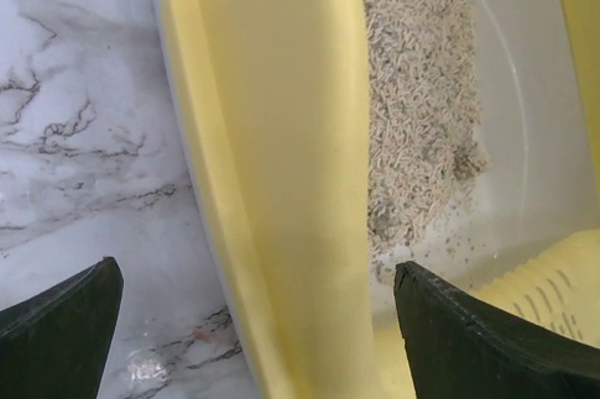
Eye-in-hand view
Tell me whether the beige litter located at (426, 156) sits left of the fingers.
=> No.
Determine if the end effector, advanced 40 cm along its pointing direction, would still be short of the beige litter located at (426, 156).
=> No.
